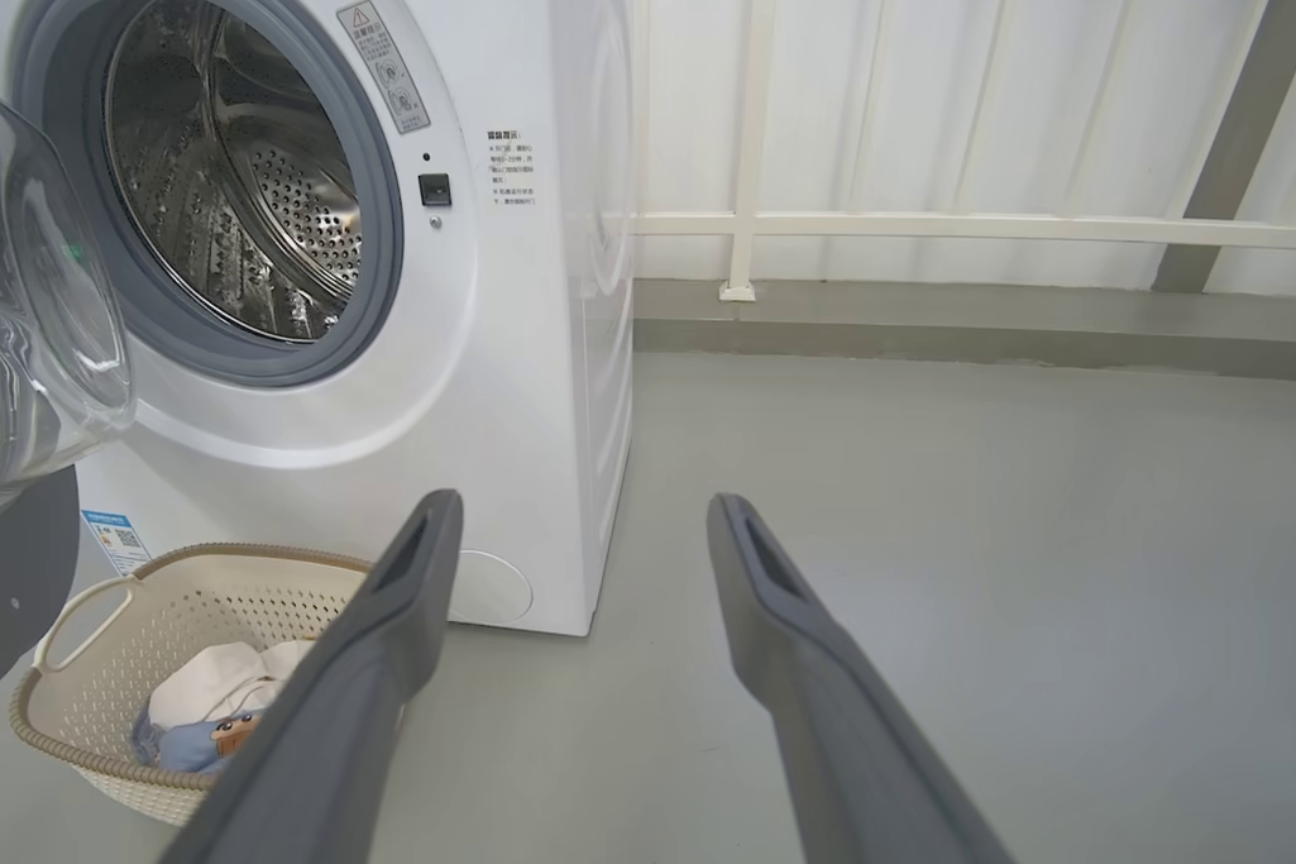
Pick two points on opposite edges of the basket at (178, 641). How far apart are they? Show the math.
True size ≈ 22.5 cm
Opposite edges: (81, 773), (249, 545)
Apparent size = √((249 - 81)² + (773 - 545)²) = 283 px
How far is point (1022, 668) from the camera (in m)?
0.561
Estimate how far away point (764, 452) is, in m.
0.902
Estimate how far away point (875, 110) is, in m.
1.025
